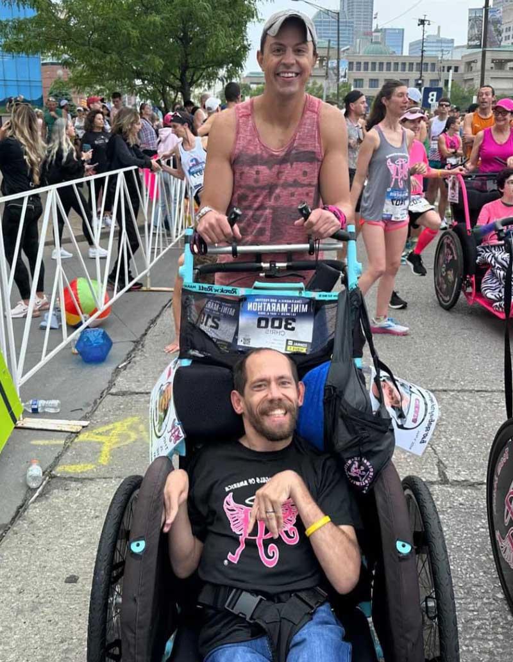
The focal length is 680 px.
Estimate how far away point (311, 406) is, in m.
2.385
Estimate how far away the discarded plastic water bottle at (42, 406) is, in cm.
452.7
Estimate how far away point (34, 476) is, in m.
3.654
